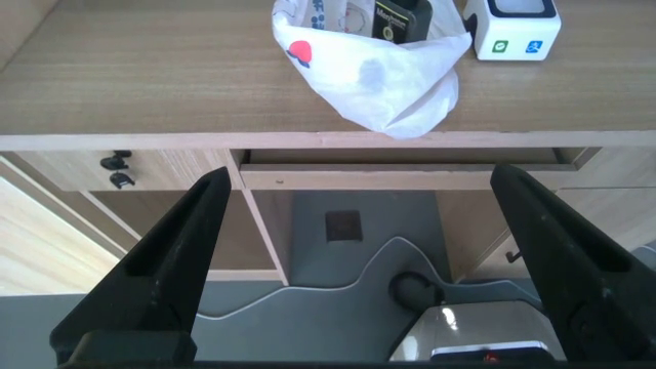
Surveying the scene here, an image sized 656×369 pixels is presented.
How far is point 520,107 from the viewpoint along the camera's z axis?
427 mm

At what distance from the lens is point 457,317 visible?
77.0 centimetres

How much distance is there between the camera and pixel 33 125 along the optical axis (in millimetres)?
410

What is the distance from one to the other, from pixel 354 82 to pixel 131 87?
0.308 m

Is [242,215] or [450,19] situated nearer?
[450,19]

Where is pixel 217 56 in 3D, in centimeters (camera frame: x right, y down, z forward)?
(-16.1, -19.9, 47.9)

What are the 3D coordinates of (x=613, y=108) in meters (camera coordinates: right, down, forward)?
(0.364, -0.112, 0.429)

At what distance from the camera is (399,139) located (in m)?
0.380

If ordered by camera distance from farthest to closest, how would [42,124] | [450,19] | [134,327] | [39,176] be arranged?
[39,176]
[450,19]
[42,124]
[134,327]

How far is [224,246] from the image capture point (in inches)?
38.30

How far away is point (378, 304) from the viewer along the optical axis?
0.992 metres

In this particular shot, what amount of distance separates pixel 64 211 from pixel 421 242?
927 mm

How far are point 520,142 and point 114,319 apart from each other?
1.498 feet

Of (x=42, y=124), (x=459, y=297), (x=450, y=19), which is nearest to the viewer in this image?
(x=42, y=124)

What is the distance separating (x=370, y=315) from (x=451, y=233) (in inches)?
13.57

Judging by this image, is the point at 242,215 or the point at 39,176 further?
the point at 242,215

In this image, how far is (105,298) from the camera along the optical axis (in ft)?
0.246

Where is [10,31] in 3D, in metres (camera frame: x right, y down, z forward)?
(-0.461, -0.238, 0.479)

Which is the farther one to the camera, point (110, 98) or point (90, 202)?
point (90, 202)

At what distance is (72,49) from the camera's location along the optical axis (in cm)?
48.8

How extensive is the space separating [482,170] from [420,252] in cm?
61.8

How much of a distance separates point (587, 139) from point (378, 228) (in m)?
0.740

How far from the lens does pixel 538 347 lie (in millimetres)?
712
